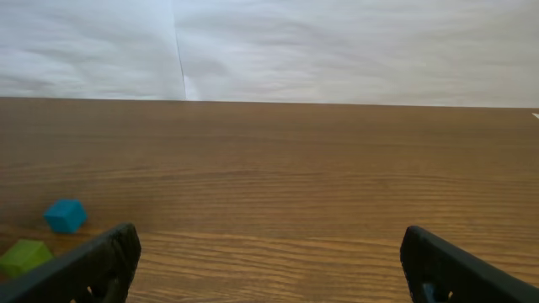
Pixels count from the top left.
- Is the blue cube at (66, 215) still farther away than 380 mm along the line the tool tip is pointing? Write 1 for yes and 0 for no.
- 0
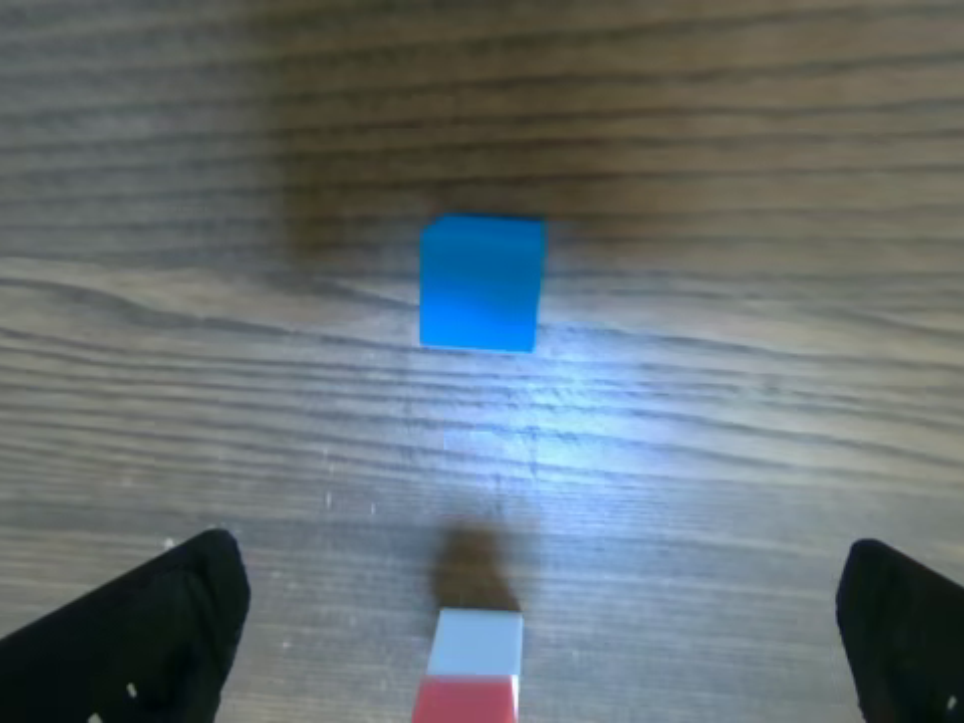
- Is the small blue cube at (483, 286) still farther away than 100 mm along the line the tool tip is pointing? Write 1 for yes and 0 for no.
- 0
